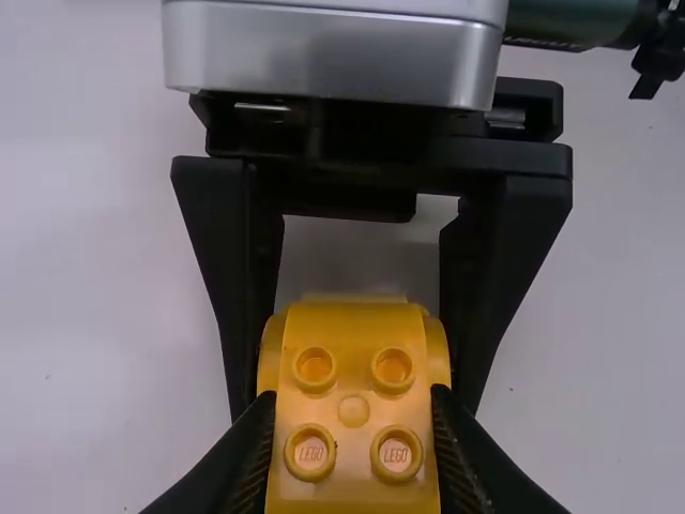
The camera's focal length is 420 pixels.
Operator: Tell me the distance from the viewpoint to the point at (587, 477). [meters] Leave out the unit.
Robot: 0.131
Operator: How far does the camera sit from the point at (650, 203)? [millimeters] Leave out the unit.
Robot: 197
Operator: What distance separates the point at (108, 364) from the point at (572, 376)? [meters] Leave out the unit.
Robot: 0.166
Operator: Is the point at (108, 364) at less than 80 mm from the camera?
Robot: no
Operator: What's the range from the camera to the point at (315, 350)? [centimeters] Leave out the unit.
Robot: 8.8
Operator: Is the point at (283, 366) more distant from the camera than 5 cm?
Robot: yes
